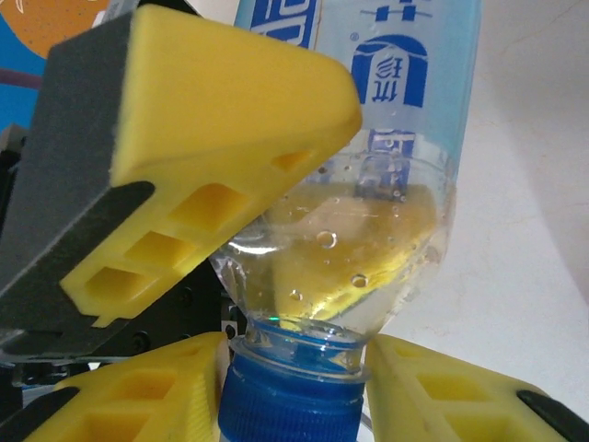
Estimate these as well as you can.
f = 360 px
- the surface at (70, 336) depth from viewpoint: 6.7 cm.
- camera-to-surface at (84, 257) distance: 5.3 cm.
- blue cap pixel: (294, 401)
